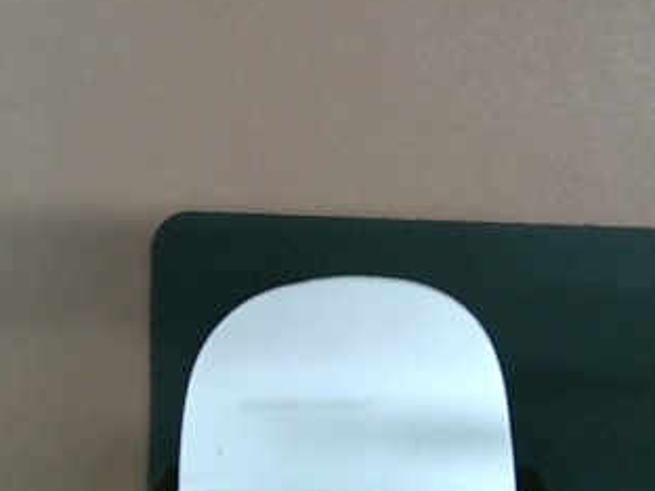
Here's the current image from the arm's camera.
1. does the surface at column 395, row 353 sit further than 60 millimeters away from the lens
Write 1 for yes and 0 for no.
1
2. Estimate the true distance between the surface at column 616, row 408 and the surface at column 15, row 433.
16.8 centimeters
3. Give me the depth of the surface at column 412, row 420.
It's roughly 14.2 centimeters from the lens.
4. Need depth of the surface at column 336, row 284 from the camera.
Depth: 15.2 centimeters.
